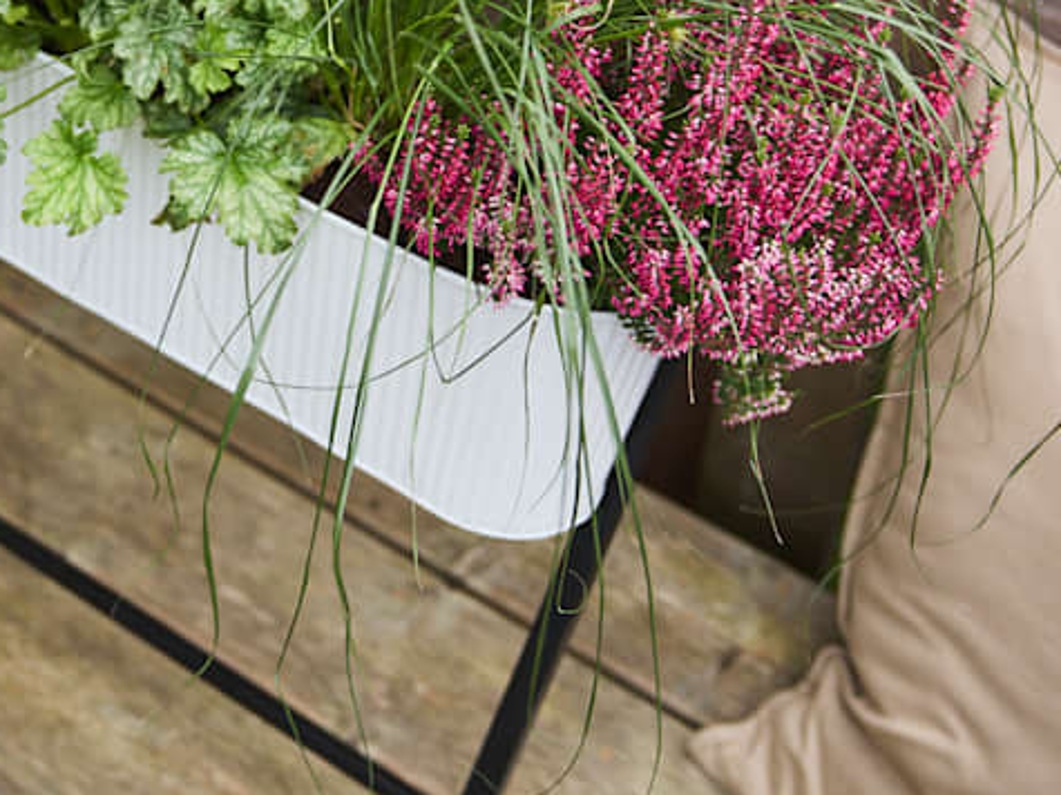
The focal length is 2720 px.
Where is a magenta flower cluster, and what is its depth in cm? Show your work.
Position in the image: (718, 188)
Opposite edges: (383, 184), (972, 175)
Span in the image = sqrt((972 - 383)^2 + (184 - 175)^2) = 589 px
True span ≈ 26.0 cm
Distance = focal length * true span / span in the image = 2720 * 26.0 / 589 = 120.1 cm
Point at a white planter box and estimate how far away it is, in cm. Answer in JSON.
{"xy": [320, 327], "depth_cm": 127.8}
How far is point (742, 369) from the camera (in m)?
1.24
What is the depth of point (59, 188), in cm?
124.7
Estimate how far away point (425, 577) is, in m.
1.68
